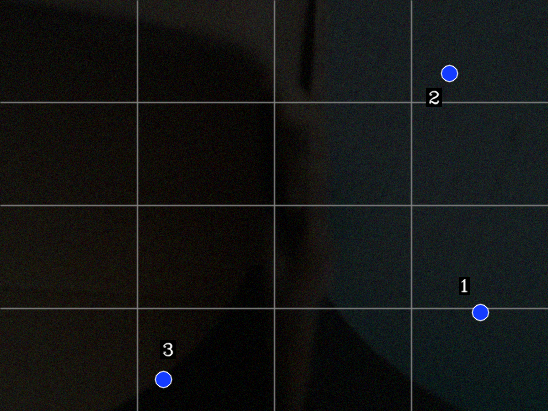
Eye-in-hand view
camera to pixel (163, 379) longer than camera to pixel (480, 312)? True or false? false
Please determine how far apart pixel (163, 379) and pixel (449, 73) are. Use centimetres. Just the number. 21.0
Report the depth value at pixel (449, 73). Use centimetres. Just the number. 22.3
